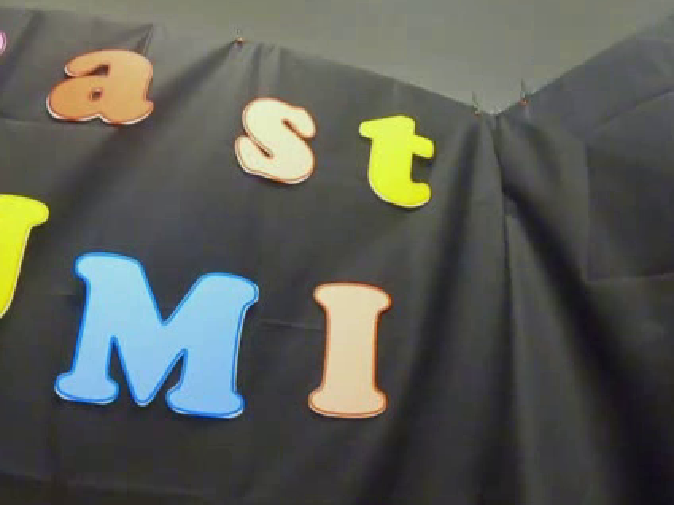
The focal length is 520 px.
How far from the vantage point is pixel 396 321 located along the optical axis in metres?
1.054

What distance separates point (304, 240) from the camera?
1.039 metres

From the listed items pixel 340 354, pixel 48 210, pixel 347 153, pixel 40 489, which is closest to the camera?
pixel 40 489

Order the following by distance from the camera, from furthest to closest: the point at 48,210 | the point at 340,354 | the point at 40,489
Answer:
the point at 340,354 → the point at 48,210 → the point at 40,489

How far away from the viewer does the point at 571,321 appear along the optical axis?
93.7cm

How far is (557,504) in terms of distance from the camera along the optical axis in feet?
2.440

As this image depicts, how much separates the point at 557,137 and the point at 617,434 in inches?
30.99

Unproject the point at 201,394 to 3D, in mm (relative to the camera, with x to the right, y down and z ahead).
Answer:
(-237, 286, 852)

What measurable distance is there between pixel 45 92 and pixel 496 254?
106.1 centimetres

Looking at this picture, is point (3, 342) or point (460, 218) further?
point (460, 218)

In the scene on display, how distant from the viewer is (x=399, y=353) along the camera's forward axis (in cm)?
103.2

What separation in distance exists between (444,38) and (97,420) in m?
2.433

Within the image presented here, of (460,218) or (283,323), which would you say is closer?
(283,323)

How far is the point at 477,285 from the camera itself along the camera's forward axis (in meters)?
1.094

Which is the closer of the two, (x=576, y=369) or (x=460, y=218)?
(x=576, y=369)

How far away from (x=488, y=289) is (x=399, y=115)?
1.814 feet

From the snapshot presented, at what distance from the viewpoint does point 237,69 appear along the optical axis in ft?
3.746

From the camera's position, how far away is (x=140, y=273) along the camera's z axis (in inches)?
34.65

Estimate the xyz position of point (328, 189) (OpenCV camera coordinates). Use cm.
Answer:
(-1.6, -15.5, 110.7)

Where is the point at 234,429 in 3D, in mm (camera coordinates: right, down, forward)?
(-178, 361, 856)

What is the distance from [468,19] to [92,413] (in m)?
2.411

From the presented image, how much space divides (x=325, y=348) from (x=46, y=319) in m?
0.525

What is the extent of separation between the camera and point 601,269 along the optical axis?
91.6cm
